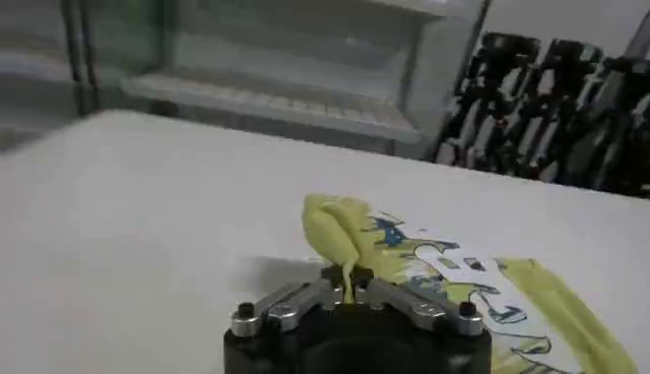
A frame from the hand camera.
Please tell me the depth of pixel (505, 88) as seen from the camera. 1088 mm
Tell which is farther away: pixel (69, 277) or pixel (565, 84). pixel (565, 84)
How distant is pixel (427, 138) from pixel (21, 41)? 1305 mm
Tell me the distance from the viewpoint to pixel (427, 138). 999 mm
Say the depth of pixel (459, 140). 1220 mm
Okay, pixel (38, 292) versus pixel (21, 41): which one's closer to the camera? pixel (38, 292)
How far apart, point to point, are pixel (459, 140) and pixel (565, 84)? 407 mm
